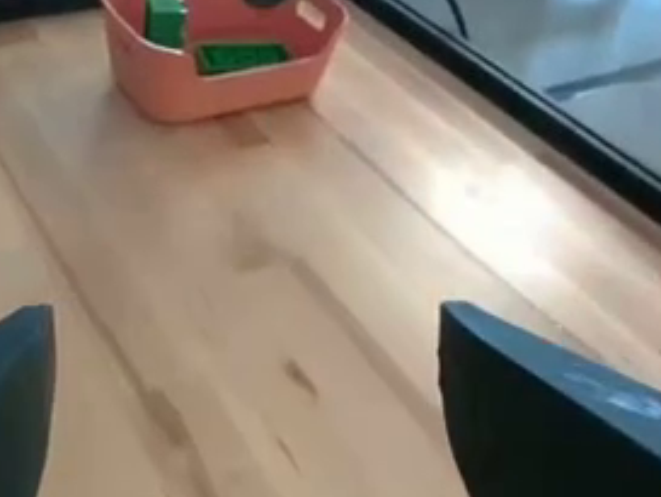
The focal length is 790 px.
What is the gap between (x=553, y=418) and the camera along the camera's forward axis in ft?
0.28

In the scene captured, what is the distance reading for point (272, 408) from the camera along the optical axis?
0.35 m

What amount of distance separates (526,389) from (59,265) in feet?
1.10

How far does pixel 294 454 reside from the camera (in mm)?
339

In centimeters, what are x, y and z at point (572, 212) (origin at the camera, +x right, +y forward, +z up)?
(14.6, 51.9, 2.3)

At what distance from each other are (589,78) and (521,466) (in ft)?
8.64

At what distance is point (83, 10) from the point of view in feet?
1.91

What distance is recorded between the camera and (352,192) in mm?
485

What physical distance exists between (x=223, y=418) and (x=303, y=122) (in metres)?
0.25

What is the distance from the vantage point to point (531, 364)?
0.09m

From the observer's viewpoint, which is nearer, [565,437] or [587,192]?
[565,437]

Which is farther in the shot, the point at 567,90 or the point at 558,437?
the point at 567,90

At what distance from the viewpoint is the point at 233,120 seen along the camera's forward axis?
0.51 metres

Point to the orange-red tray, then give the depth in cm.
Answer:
(219, 71), 51.1 cm

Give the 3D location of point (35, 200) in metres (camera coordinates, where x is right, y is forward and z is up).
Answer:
(-0.163, 0.415, 0.026)

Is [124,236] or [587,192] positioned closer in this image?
[124,236]

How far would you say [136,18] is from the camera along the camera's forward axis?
0.50 metres

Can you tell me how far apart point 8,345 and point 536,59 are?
2.65 meters
